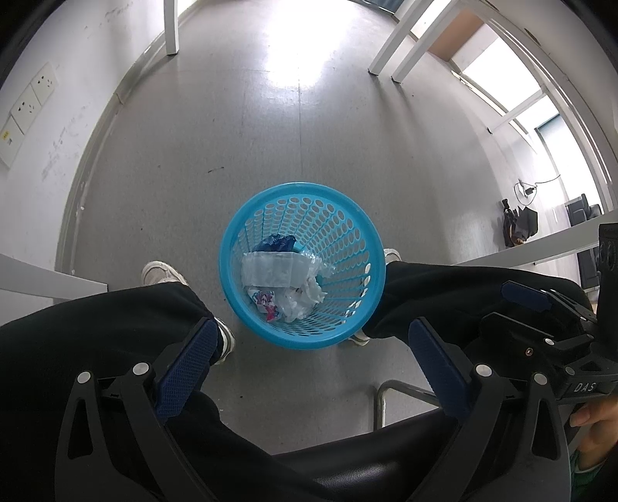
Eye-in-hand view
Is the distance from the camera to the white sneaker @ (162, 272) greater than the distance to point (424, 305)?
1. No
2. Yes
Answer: 2
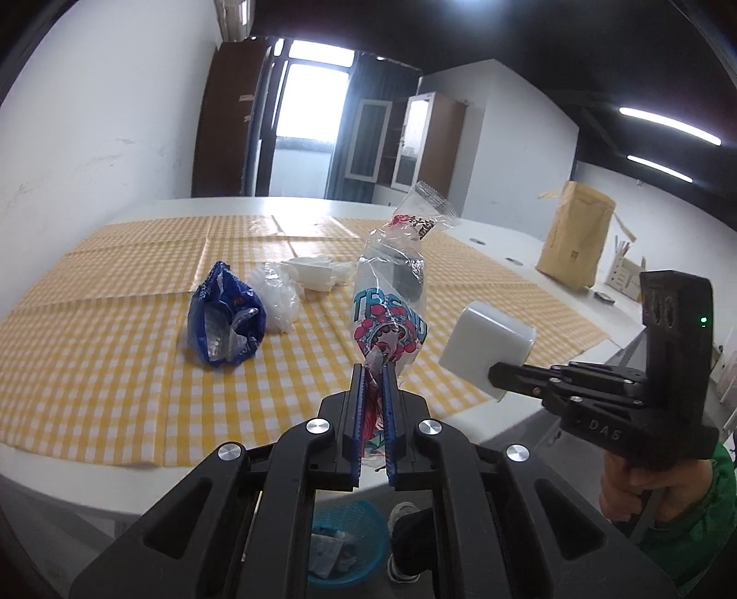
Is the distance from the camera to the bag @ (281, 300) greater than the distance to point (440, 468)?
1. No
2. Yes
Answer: 2
